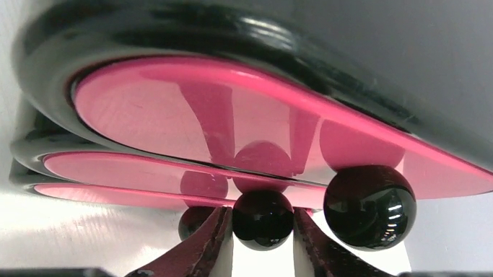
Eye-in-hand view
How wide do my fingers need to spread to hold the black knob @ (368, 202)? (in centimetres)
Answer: 3.2 cm
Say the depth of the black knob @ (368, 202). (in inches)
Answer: 4.1 in
